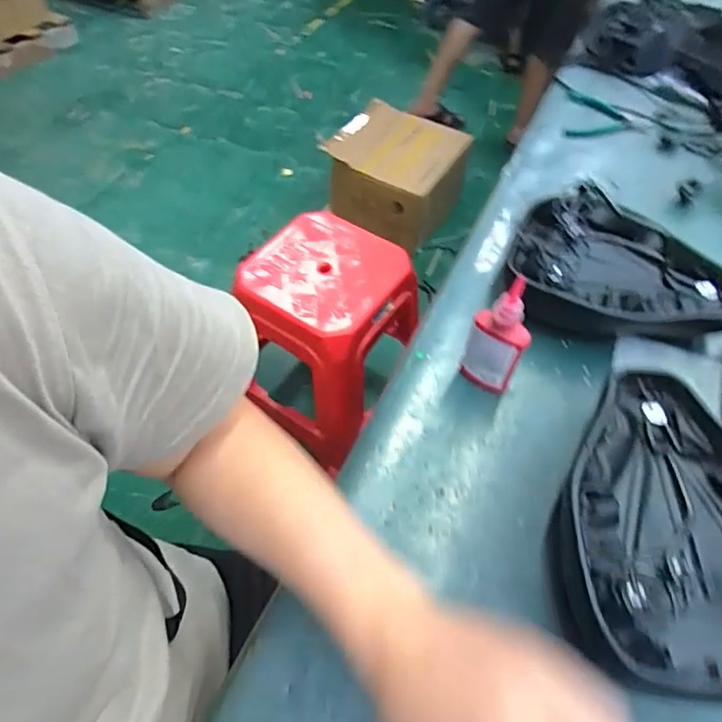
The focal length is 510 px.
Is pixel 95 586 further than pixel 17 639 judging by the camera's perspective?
Yes

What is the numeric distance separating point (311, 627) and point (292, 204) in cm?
182.1

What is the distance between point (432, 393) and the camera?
56.5cm

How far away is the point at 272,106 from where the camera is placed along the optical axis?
7.556ft

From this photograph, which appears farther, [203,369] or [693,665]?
[693,665]

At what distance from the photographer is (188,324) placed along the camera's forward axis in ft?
0.942

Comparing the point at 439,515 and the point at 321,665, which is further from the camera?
the point at 439,515

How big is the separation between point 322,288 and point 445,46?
169.5 cm

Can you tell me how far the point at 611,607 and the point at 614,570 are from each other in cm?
2.6

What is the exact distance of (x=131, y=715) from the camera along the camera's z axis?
1.073 ft

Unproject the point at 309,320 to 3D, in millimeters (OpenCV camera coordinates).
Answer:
(-95, -79, 964)

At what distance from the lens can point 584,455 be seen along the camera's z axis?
1.513 feet

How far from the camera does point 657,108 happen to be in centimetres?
92.0

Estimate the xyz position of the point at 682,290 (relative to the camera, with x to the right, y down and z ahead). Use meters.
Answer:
(0.371, -0.084, 0.587)

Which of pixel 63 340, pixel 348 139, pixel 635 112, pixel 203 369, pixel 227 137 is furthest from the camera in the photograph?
pixel 227 137

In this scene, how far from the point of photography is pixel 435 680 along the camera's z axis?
0.284 meters

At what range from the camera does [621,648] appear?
1.234ft

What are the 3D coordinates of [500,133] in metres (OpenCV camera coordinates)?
(0.620, -1.019, 2.235)

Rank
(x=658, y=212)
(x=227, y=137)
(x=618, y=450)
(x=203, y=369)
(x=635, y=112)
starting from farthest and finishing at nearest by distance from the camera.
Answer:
1. (x=227, y=137)
2. (x=635, y=112)
3. (x=658, y=212)
4. (x=618, y=450)
5. (x=203, y=369)

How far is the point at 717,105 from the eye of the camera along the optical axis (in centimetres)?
84.7

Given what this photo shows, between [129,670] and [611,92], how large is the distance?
1.132m

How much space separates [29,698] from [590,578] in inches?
14.41

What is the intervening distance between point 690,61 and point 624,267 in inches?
24.74
